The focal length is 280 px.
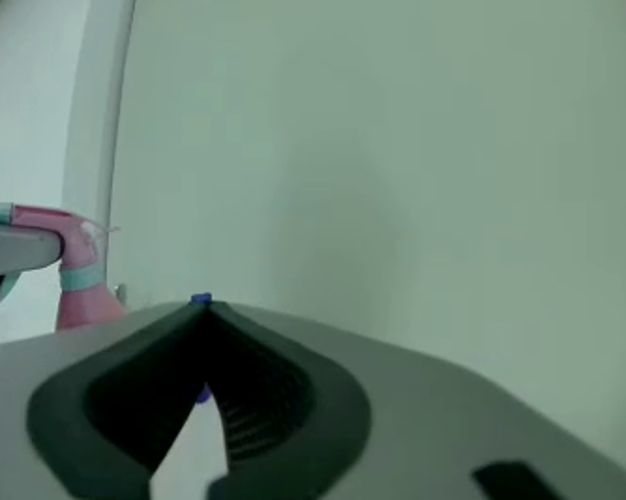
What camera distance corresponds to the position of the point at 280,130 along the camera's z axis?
56.7 centimetres

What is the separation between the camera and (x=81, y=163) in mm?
597

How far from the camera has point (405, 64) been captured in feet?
1.621

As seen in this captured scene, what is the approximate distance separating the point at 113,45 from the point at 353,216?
0.902m

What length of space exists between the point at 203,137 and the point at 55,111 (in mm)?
517

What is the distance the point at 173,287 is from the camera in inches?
26.93

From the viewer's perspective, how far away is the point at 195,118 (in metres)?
0.607

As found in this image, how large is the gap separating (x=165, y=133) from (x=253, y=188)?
0.310 m

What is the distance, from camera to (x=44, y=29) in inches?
20.70

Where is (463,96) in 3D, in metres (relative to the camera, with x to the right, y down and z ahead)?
(0.300, -0.260, 0.486)

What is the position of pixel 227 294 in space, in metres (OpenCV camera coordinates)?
(-0.189, 0.109, 0.649)

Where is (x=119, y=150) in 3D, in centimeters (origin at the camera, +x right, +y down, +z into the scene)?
(-58.1, -28.3, 68.5)

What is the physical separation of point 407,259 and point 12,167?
1.314 metres

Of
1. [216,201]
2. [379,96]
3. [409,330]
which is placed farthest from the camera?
[216,201]

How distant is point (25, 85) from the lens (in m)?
0.584

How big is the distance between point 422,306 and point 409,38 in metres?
0.509

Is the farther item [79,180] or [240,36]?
[79,180]

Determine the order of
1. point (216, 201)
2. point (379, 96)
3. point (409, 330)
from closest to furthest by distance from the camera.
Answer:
point (379, 96) → point (409, 330) → point (216, 201)

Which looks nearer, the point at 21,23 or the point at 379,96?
the point at 379,96

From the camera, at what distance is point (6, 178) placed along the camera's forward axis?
66.2 centimetres

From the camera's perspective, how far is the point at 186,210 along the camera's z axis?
2.126ft

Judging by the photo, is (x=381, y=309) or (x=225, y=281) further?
(x=225, y=281)

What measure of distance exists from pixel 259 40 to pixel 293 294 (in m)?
0.587
